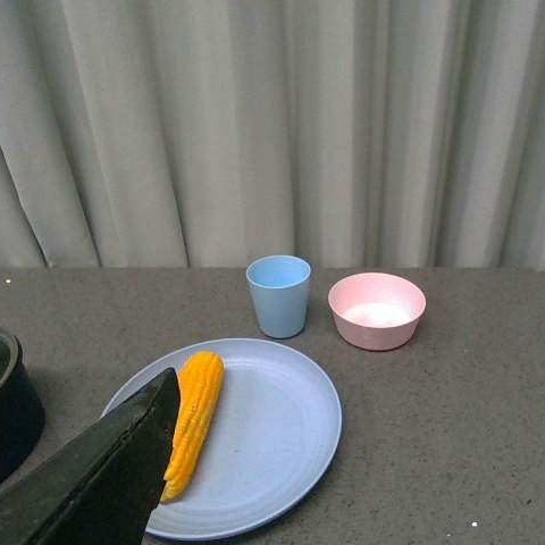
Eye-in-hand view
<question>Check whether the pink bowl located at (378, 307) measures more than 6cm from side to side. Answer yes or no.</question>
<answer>Yes.</answer>
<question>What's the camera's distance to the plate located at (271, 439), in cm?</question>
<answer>42.3cm.</answer>
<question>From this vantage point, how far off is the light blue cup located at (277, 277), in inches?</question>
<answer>22.8in.</answer>
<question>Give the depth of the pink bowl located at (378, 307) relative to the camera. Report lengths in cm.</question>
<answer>60.6cm.</answer>
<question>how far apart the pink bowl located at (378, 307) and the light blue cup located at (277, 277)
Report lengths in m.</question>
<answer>0.141m.</answer>
